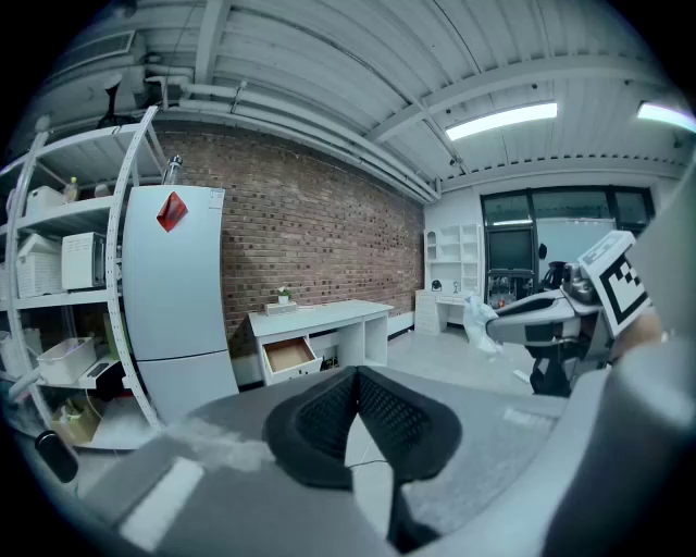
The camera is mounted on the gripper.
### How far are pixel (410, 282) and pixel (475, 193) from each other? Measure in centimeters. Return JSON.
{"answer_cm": 209.1}

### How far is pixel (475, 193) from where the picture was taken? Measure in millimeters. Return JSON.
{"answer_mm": 2354}

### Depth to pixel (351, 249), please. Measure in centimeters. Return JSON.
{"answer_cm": 197.4}

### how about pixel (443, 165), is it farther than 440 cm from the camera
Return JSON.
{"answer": false}

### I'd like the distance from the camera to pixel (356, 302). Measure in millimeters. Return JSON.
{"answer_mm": 1808}

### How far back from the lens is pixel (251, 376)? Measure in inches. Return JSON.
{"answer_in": 48.9}

